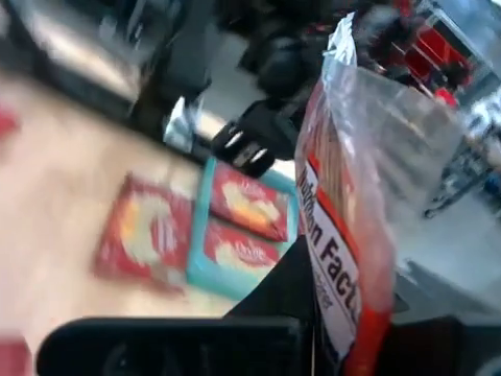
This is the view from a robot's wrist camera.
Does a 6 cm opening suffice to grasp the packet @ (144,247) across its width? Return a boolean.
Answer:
false
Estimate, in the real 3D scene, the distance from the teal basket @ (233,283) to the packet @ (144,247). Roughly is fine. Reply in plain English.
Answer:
About 13 cm.
